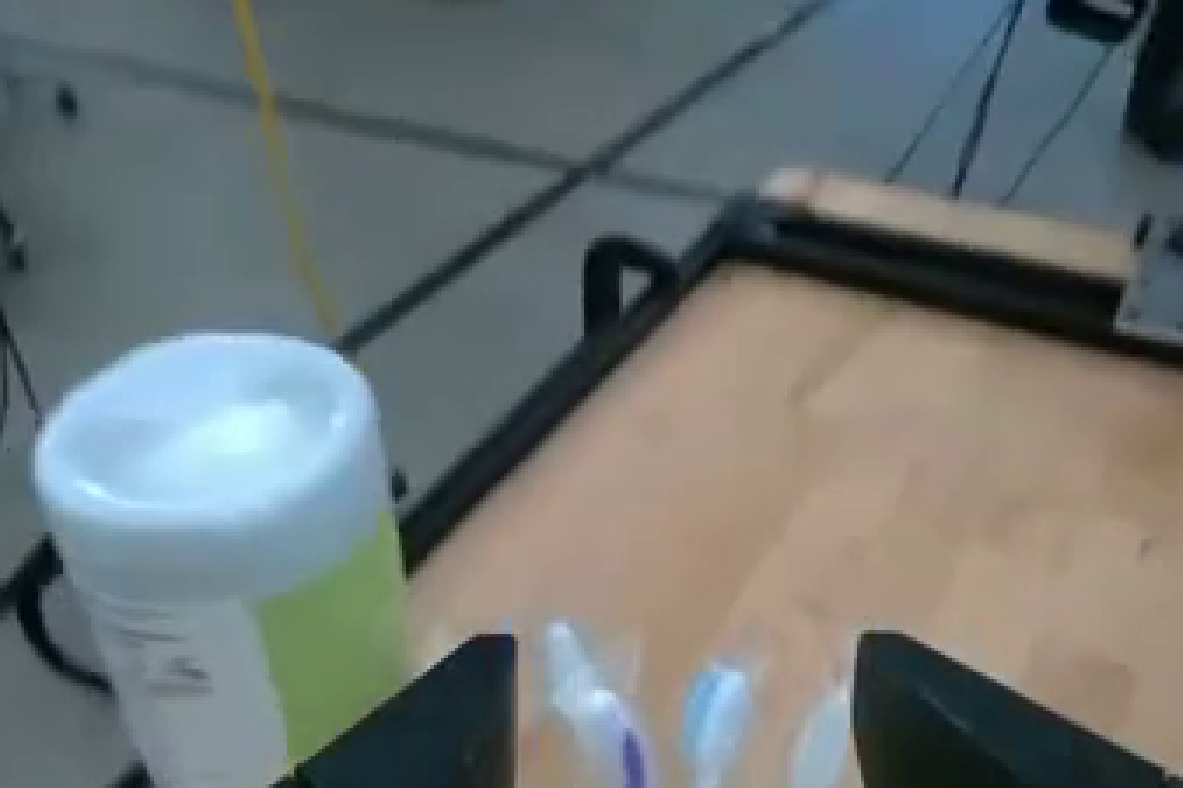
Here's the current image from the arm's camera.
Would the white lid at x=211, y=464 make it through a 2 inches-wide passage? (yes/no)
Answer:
no
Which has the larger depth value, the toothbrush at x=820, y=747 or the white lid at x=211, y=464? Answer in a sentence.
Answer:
Between the toothbrush at x=820, y=747 and the white lid at x=211, y=464, the one lying at greater depth is the toothbrush.
